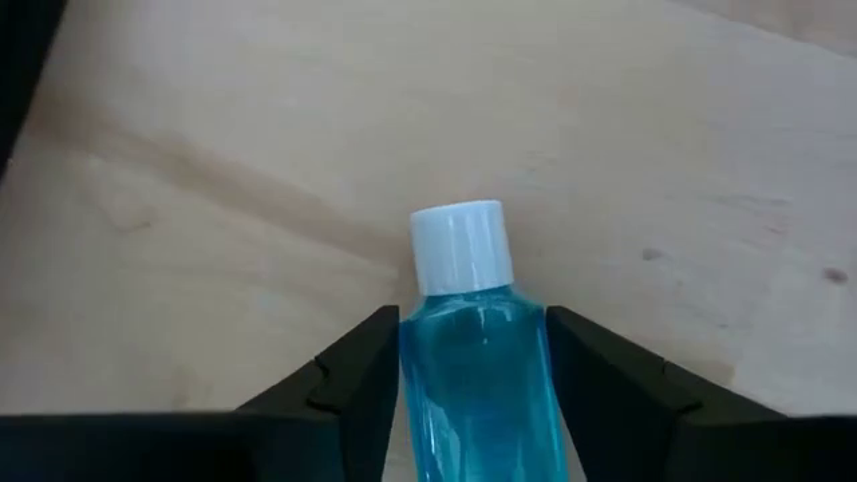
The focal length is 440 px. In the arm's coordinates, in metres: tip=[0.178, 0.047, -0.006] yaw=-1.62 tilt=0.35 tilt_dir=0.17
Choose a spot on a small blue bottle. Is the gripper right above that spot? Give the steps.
Small blue bottle: pixel (486, 435)
Where the gripper would land: (472, 321)
Offset right in the image ≈ 0.003 m
Offset up in the image ≈ -0.023 m
Image right, in the arm's axes = (cos(yaw), sin(yaw)) = (cos(-1.62), sin(-1.62)) = (-0.049, -0.999)
Image up, in the arm's axes = (-sin(yaw), cos(yaw)) = (0.999, -0.049)
Move = offset right · image right + offset up · image up = 0.003 · (-0.049, -0.999) + (-0.023) · (0.999, -0.049) = (-0.023, -0.002) m
Target = tip + move = (0.178, 0.047) + (-0.023, -0.002) = (0.155, 0.045) m
Distance to move = √((-0.023)² + (-0.002)²) = 0.023 m
Lined up (within 0.02 m)? 0.023 ≥ 0.02, so no
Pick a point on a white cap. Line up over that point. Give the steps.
White cap: pixel (462, 259)
Where the gripper would land: (472, 321)
Offset right in the image ≈ -0.002 m
Offset up in the image ≈ 0.016 m
Image right, in the arm's axes = (cos(yaw), sin(yaw)) = (cos(-1.62), sin(-1.62)) = (-0.049, -0.999)
Image up, in the arm's axes = (-sin(yaw), cos(yaw)) = (0.999, -0.049)
Move = offset right · image right + offset up · image up = -0.002 · (-0.049, -0.999) + 0.016 · (0.999, -0.049) = (0.016, 0.001) m
Target = tip + move = (0.178, 0.047) + (0.016, 0.001) = (0.194, 0.048) m
Distance to move = √(0.016² + 0.001²) = 0.016 m
Lined up before the move (within 0.02 m)? 0.016 < 0.02, so yes
